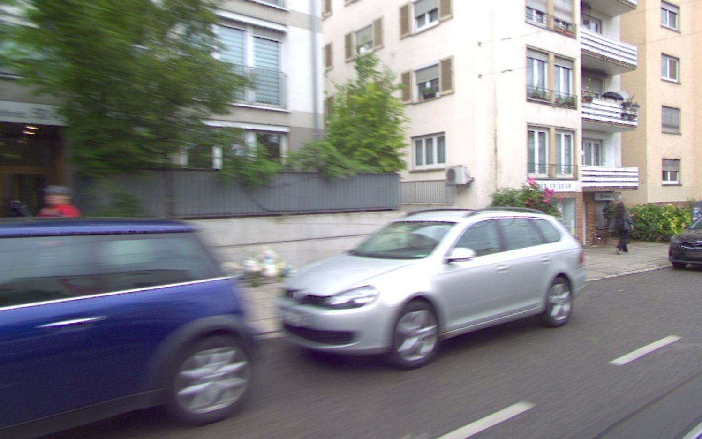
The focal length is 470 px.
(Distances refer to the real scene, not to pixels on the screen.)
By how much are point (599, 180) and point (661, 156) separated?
347 inches

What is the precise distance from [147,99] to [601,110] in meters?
18.8

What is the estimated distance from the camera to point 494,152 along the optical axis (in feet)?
56.9

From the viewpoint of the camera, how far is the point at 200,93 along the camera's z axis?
24.6ft

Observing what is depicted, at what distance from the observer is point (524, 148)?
16.6 meters

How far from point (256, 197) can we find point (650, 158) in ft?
78.3

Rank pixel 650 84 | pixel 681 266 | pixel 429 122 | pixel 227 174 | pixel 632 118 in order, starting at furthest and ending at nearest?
pixel 650 84, pixel 632 118, pixel 429 122, pixel 681 266, pixel 227 174

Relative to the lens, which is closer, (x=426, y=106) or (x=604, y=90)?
(x=426, y=106)

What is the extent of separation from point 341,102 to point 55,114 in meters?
7.17

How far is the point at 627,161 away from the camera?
25.8 m

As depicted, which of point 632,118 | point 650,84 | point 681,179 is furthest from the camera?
point 681,179

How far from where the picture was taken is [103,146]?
22.9ft

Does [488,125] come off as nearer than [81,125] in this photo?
No

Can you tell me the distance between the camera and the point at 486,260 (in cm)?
508

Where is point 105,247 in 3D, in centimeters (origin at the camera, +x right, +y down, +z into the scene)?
(-161, 18, 305)

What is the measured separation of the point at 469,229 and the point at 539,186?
10.3 metres

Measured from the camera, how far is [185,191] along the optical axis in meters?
8.34

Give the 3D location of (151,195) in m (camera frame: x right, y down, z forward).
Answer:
(-3.45, -0.41, 8.00)

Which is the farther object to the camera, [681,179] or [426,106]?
[681,179]

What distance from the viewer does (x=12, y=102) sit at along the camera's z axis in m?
9.23

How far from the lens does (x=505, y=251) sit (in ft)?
17.7

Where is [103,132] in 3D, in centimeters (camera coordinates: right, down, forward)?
(-375, -127, 699)

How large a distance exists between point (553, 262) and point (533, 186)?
9.61 metres
